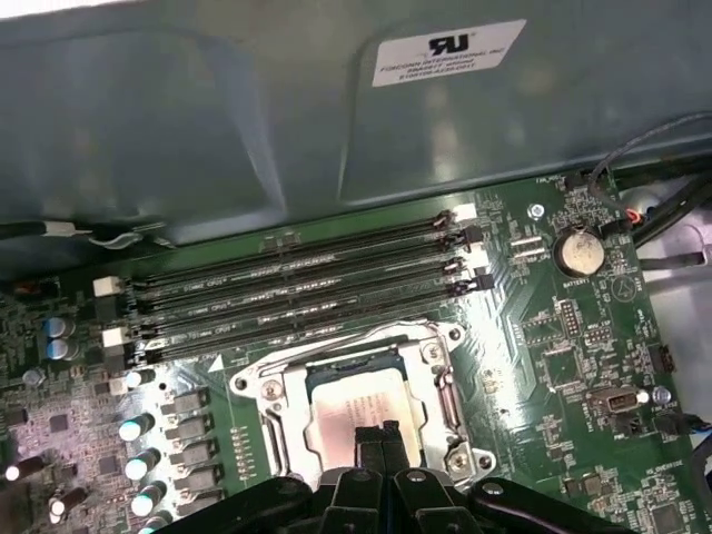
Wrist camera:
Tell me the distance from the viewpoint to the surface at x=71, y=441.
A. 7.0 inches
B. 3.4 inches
A
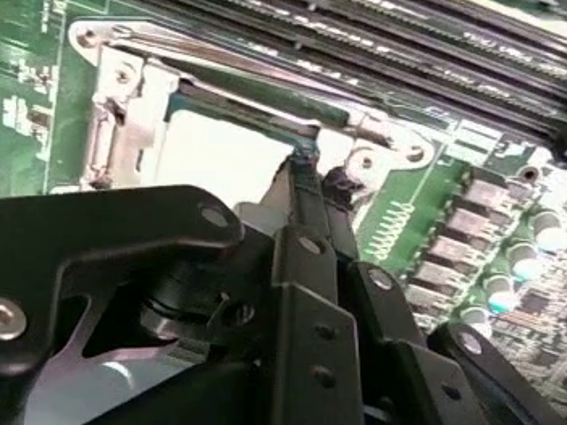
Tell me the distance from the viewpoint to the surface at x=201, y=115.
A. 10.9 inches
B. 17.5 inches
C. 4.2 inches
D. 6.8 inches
D
